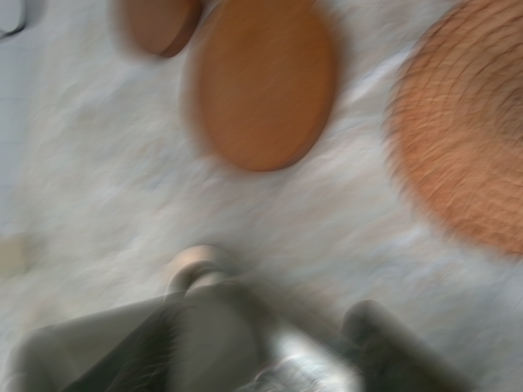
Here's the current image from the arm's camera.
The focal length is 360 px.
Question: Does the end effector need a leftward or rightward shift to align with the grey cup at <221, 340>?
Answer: left

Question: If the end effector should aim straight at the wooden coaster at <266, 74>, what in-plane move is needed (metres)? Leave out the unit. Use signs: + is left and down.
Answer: (-0.002, -0.045)

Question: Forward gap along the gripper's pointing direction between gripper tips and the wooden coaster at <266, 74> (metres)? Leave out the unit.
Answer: 0.139

